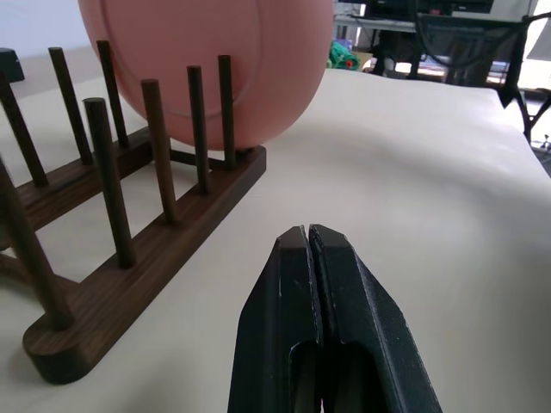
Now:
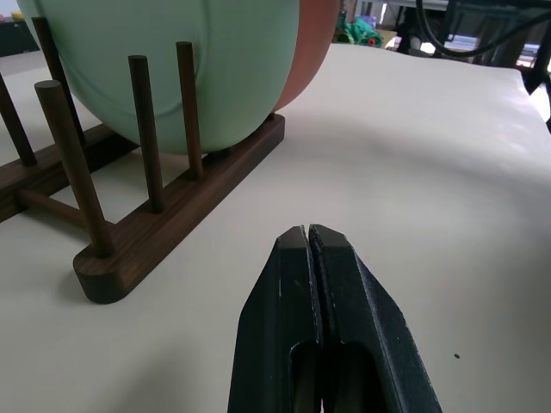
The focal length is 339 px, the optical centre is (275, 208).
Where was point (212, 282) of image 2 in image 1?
[190, 347]
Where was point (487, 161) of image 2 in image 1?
[476, 185]
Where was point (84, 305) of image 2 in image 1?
[41, 387]
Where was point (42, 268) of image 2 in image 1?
out of view
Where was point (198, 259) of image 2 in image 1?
[174, 318]
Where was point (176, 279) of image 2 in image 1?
[148, 345]
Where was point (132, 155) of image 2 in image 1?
hidden
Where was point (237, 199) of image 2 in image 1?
[217, 242]
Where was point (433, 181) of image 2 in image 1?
[424, 211]
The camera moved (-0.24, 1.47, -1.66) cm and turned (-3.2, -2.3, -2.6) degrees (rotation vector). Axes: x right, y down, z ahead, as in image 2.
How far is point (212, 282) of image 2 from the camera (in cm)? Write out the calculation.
Same point in image 1: (190, 347)
Lens distortion: small
Corrected for the turn = (190, 347) rotated by (3.2, 2.3, 2.6) degrees = (200, 321)
Disparity in y = 321 - 282 = 39 px
Pixels from centre = 321 - 208 = 113 px
Depth = (focal length · move down - pixels from centre · move ahead) / disparity = (339 · 1.47 - 113 · (-1.66)) / 39 = (498.33 - (-187.58)) / 39 = 685.91 / 39 = 17.6 cm
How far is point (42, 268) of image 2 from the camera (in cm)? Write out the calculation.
Same point in image 1: out of view, so can't triangulate
Estimated depth ≈ 17.1 cm
